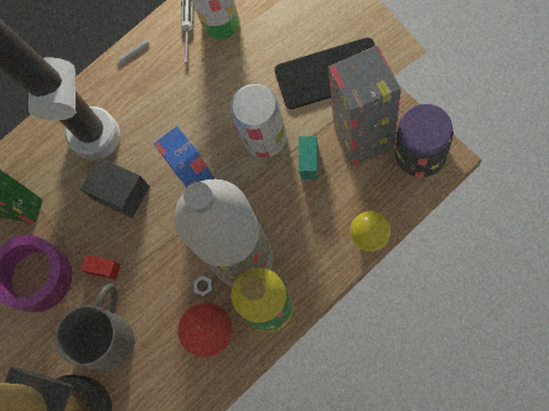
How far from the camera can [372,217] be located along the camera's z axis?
1.046 metres

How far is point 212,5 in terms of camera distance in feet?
3.663

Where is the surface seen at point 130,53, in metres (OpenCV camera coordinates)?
(-0.224, -0.237, 1.211)

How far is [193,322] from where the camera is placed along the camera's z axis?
3.343ft

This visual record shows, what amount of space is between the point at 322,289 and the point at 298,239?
0.081 metres

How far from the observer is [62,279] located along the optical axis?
1.093m

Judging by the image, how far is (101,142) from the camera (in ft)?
3.747

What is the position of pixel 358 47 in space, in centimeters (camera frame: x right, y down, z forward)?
(13.0, -24.3, 116.9)

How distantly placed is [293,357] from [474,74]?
921 mm

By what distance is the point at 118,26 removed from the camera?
1720 mm

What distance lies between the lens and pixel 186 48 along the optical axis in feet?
3.929

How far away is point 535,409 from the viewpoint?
6.007ft

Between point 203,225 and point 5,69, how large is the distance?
30.7cm

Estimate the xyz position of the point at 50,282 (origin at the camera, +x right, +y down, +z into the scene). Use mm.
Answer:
(-310, 108, 1077)

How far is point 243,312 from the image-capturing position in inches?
37.75
